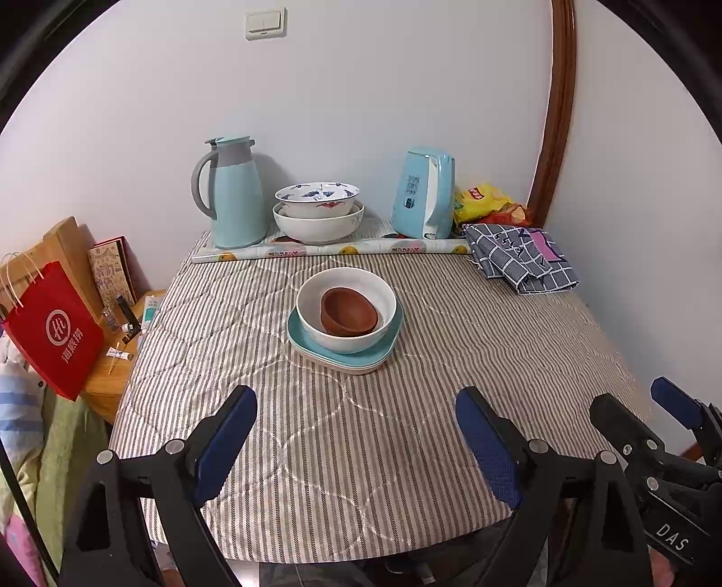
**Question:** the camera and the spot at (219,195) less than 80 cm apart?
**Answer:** yes

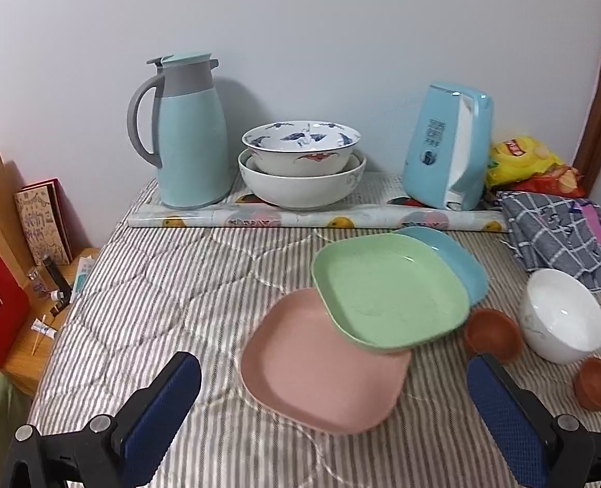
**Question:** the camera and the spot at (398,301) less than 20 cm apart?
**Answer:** no

